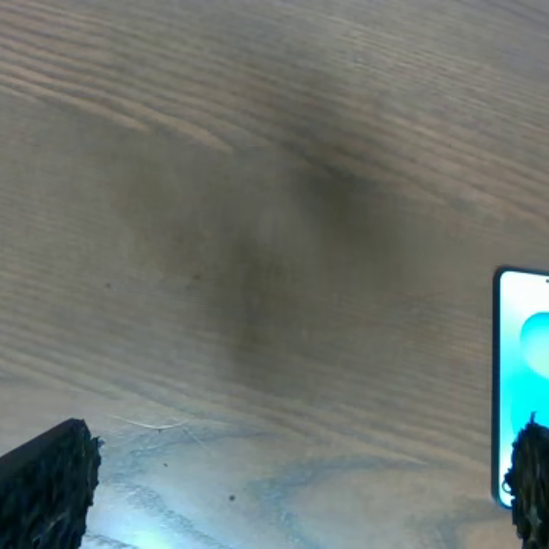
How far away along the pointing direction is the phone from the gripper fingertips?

Roughly 20.1 centimeters.

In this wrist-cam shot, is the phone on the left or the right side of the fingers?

Easy: right.

